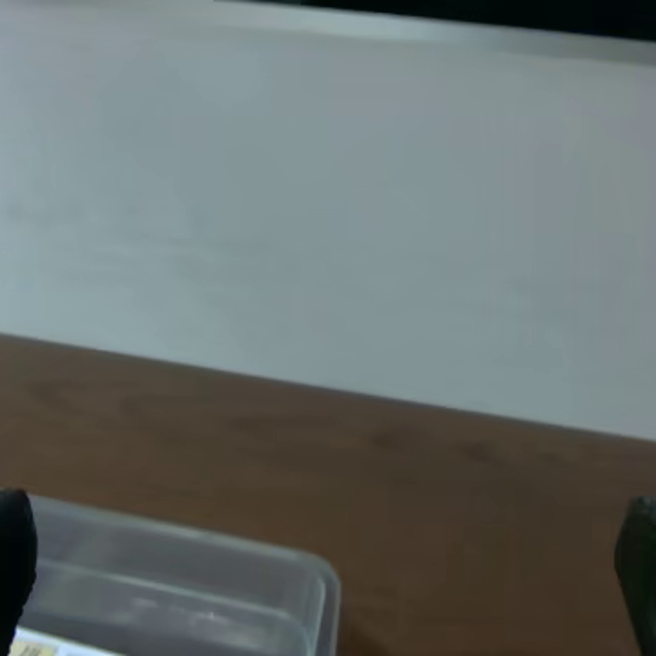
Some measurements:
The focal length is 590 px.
> How far must I translate sideways so my jaws align with the container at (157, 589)? (in inches) Answer in JSON. Count right as positive.
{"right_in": -3.4}
> Suppose you drive the end effector forward by 3 inches. Would you still come up short of the container? Answer in JSON.
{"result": true}
> wrist camera vertical offset from the gripper axis to the container
(in inches) Answer in JSON. Use signs: + is up.
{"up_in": -7.1}
